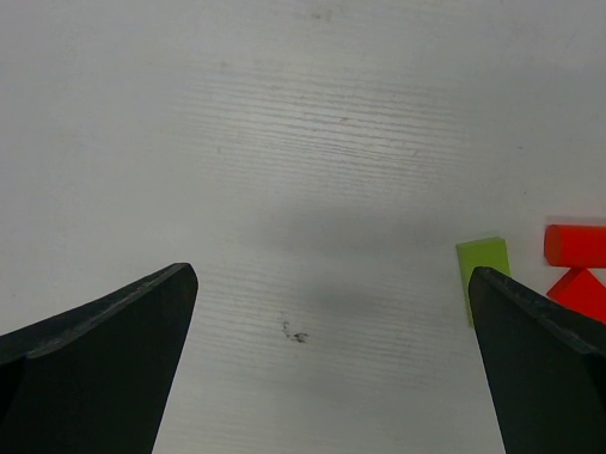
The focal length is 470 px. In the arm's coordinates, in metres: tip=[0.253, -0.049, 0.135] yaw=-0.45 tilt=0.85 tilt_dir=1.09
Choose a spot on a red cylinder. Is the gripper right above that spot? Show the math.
Red cylinder: at (573, 245)
Going straight down, the gripper lands at: (333, 245)
Gap right in the picture ≈ 0.129 m
Gap up in the picture ≈ 0.001 m
Picture right, in the arm's axes = (cos(yaw), sin(yaw)) = (cos(-0.45), sin(-0.45)) = (0.900, -0.435)
Picture up, in the arm's axes = (-sin(yaw), cos(yaw)) = (0.435, 0.900)
Move = gap right × picture right + gap up × picture up = 0.129 × (0.900, -0.435) + 0.001 × (0.435, 0.900) = (0.117, -0.055) m
New position = tip + move = (0.253, -0.049) + (0.117, -0.055) = (0.370, -0.104) m
Length of the move = √(0.117² + (-0.055)²) = 0.129 m
Lined up (within 0.02 m)? 0.129 ≥ 0.02, so no
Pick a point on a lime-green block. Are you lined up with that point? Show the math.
Lime-green block: at (488, 251)
Going straight down, the gripper lands at: (333, 245)
Gap right in the picture ≈ 0.087 m
Gap up in the picture ≈ -0.003 m
Picture right, in the arm's axes = (cos(yaw), sin(yaw)) = (cos(-0.45), sin(-0.45)) = (0.900, -0.435)
Picture up, in the arm's axes = (-sin(yaw), cos(yaw)) = (0.435, 0.900)
Move = gap right × picture right + gap up × picture up = 0.087 × (0.900, -0.435) + (-0.003) × (0.435, 0.900) = (0.077, -0.041) m
New position = tip + move = (0.253, -0.049) + (0.077, -0.041) = (0.330, -0.090) m
Length of the move = √(0.077² + (-0.041)²) = 0.087 m
Lined up (within 0.02 m)? 0.087 ≥ 0.02, so no
